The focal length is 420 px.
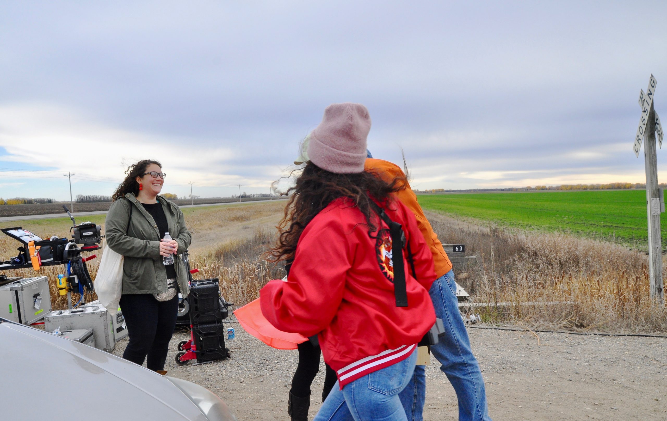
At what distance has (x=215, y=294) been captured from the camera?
14.3ft

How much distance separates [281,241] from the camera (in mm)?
1767

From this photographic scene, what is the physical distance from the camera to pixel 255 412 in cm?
330

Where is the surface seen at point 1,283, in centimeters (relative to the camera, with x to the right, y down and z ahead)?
(-432, 95, 540)

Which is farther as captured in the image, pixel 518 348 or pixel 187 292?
pixel 518 348

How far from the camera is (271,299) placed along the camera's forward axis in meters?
1.52

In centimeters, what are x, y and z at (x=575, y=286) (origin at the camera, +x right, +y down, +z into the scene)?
(340, 107, 582)

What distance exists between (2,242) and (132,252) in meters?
16.1

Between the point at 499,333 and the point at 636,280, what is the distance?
2.38 meters

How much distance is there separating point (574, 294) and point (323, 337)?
5.34 metres

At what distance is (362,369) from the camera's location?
1476mm

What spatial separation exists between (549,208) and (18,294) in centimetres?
4980

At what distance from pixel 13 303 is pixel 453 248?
7.19 m

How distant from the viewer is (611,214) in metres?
36.3

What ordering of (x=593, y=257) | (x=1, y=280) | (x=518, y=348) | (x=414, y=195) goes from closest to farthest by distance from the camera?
(x=414, y=195), (x=518, y=348), (x=1, y=280), (x=593, y=257)

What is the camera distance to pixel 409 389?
223 centimetres

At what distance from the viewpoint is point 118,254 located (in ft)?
10.6

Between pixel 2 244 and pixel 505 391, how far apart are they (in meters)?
17.7

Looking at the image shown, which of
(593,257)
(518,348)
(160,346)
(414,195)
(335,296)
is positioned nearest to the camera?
(335,296)

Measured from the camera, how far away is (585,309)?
531cm

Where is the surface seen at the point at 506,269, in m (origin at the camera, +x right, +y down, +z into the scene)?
(4.36, 1.50, 10.49)

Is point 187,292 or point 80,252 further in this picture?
point 80,252

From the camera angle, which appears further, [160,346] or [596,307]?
[596,307]
